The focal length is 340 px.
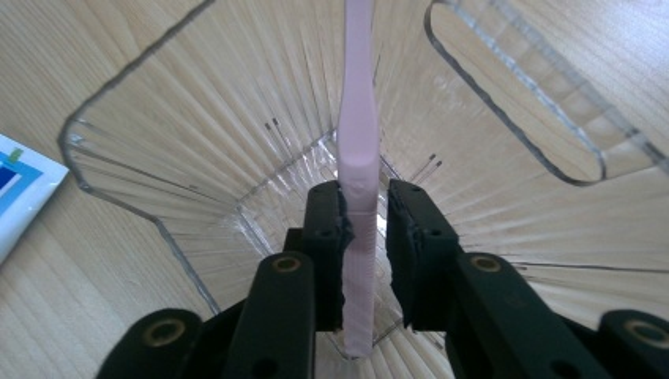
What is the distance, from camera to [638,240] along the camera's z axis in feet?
0.550

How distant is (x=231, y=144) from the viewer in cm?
18.4

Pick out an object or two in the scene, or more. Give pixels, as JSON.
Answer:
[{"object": "clear plastic cup", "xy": [119, 101]}, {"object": "pink toothbrush", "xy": [358, 119]}]

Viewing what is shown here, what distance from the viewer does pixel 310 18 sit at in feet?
0.643

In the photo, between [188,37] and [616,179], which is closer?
[616,179]

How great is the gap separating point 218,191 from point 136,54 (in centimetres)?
9.7

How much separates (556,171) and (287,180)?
0.138 m

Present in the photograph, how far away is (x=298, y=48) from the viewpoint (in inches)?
7.59

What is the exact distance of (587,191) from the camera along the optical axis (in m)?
0.173

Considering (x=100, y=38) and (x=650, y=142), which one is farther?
(x=100, y=38)

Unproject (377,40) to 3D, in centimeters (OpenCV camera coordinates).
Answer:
(2.5, -8.3, 19.2)

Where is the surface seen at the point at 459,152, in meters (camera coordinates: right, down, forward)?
(0.066, -0.019, 0.179)

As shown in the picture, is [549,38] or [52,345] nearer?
[52,345]

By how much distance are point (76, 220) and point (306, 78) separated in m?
0.144

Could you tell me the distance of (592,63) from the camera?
18.6 cm

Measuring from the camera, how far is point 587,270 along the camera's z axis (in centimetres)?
16.6

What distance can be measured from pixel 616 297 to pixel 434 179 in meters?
0.102

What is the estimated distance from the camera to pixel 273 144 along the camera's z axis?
0.182 meters
